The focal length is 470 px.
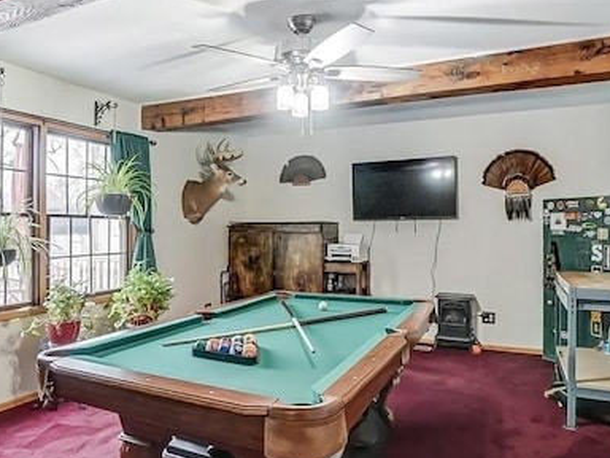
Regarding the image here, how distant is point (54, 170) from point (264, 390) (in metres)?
3.19

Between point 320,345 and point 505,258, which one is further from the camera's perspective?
point 505,258

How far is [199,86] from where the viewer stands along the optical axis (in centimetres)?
419

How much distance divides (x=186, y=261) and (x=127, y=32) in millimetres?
2978

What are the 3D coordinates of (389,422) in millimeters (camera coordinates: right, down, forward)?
(553, 1279, 3181)

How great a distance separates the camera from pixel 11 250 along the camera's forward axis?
3.26 metres

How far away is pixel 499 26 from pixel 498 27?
0.03 meters

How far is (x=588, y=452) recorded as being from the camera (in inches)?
114

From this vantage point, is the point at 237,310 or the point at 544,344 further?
the point at 544,344

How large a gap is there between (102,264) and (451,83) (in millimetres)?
3436

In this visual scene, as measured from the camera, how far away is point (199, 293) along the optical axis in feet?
18.4

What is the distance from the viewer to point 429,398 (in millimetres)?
3748

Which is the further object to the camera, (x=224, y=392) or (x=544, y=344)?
(x=544, y=344)

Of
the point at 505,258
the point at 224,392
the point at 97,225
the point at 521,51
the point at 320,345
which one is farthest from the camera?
the point at 505,258

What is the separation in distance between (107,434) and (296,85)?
2.50m

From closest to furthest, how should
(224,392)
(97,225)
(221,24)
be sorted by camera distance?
(224,392) → (221,24) → (97,225)

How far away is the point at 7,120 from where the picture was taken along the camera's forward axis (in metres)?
3.49

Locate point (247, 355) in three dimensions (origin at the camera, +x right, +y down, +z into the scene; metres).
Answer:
(-0.25, 0.54, 2.00)

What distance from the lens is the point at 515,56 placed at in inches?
137

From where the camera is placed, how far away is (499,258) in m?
5.24

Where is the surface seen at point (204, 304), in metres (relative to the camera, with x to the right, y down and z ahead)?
(-1.24, 0.93, 5.72)

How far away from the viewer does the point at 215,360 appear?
6.69 feet

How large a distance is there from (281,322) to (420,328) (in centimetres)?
79
